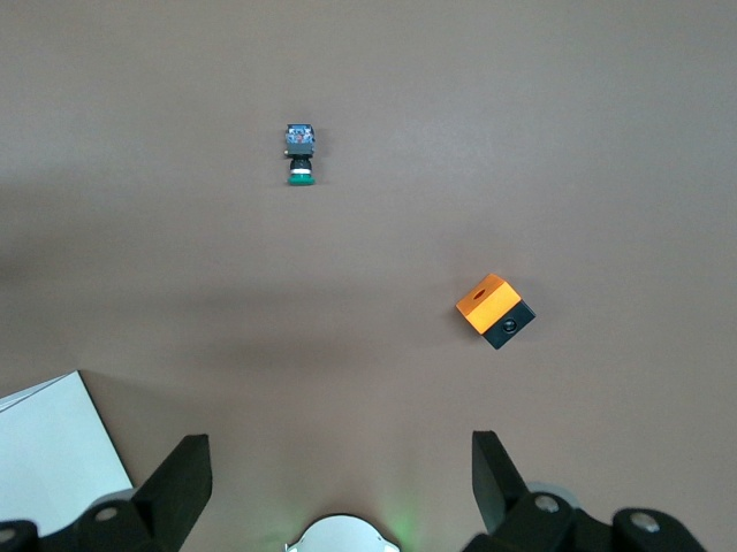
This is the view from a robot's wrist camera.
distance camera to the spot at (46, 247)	25.7 in
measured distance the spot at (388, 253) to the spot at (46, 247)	19.9 in
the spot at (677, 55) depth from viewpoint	23.8 in
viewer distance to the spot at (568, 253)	25.6 in
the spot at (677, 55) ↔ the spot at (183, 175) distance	27.8 in
